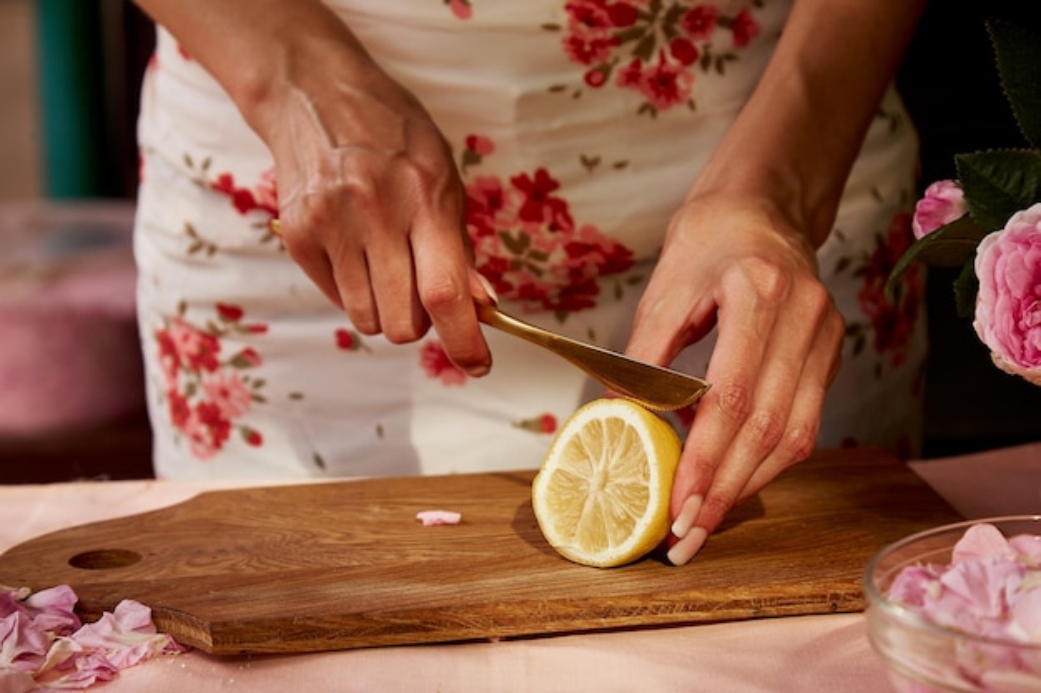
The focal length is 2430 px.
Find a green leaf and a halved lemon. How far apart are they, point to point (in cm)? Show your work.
Green leaf: at (938, 250), depth: about 94.6 cm
Halved lemon: at (607, 484), depth: about 97.0 cm
Offset in the image plane: about 15.8 cm
Depth offset = 97.0 - 94.6 = 2.4 cm
Straight-line distance = sqrt(offset in the image plane^2 + depth offset^2) = sqrt(15.8^2 + 2.4^2) = 16.0 cm
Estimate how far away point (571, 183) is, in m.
1.138
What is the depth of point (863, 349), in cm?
118.4
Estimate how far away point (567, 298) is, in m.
1.150
